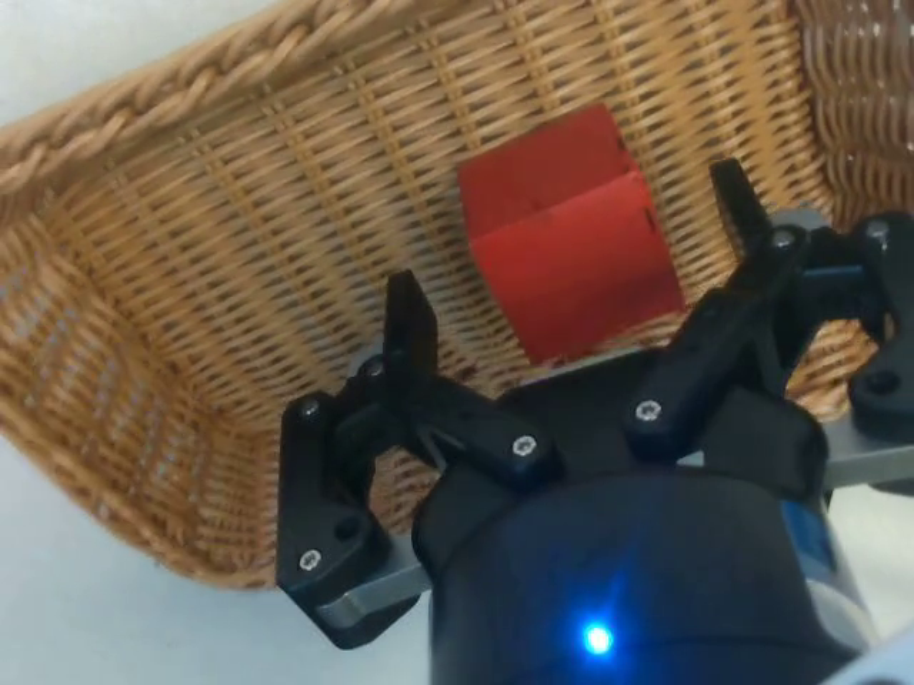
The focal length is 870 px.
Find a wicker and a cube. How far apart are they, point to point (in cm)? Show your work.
Wicker: at (216, 256), depth ≈ 29.1 cm
Cube: at (569, 230), depth ≈ 22.7 cm
Difference in the image plane ≈ 11.0 cm
Depth difference = 29.1 − 22.7 = 6.4 cm
Straight-line distance = √(difference in the image plane² + depth difference²) = √(11.0² + 6.4²) = 12.7 cm
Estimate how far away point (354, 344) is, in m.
0.318
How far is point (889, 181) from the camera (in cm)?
26.4
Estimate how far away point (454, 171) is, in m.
0.279
